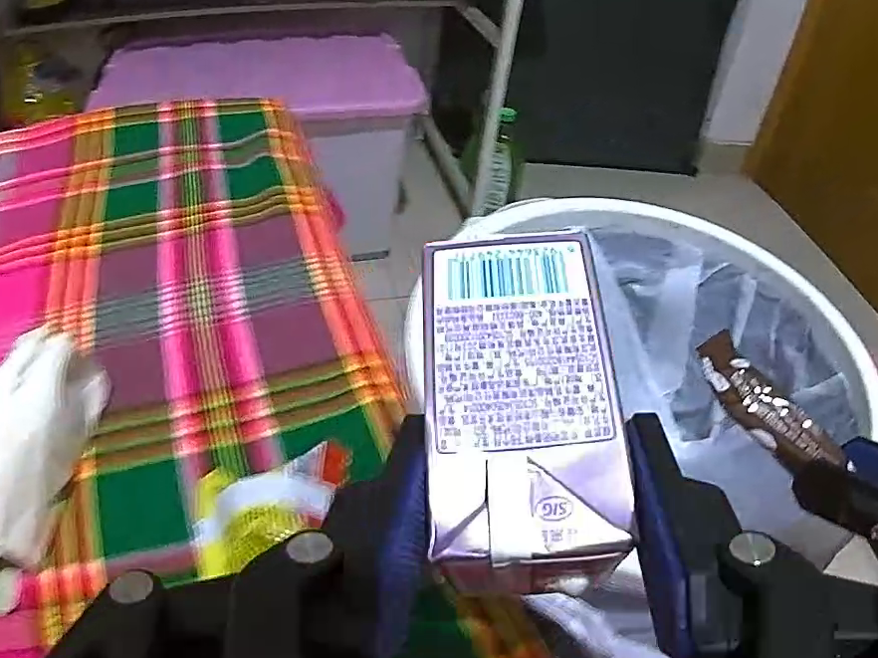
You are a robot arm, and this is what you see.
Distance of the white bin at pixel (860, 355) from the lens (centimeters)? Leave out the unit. 30.0
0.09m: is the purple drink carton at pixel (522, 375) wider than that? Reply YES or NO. NO
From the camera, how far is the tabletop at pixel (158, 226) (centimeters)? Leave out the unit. 28.6
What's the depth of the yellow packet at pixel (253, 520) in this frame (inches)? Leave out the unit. 6.1
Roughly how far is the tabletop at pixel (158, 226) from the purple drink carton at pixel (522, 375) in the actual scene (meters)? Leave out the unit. 0.266
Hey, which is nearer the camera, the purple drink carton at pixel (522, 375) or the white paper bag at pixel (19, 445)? purple drink carton
